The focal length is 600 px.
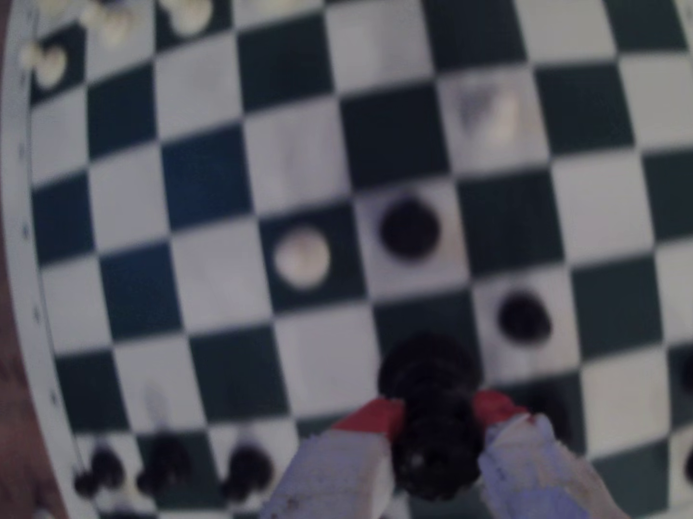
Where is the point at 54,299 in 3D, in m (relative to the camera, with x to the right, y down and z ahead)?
(-0.130, 0.017, 0.227)

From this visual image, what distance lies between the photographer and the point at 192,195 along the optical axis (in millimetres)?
218

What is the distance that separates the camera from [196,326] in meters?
0.219

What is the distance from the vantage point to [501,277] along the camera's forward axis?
20.7 cm

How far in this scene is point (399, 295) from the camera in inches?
8.31

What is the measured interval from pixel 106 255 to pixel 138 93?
67mm

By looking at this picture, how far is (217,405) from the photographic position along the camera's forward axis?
0.721 feet

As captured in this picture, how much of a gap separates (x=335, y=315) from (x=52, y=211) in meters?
0.134

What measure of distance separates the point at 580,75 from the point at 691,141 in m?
0.053

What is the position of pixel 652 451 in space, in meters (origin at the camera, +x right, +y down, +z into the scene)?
(0.121, 0.078, 0.202)

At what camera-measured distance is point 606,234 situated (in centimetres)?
20.2

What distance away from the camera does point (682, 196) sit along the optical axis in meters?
0.198

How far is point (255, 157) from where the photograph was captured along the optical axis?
21.5 cm

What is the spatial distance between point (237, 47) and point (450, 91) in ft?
0.278

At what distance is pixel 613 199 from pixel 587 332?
51 mm

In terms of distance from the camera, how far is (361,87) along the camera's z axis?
210 millimetres

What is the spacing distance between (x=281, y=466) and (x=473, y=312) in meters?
0.095

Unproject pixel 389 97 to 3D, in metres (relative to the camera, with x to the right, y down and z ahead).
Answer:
(0.015, -0.059, 0.209)
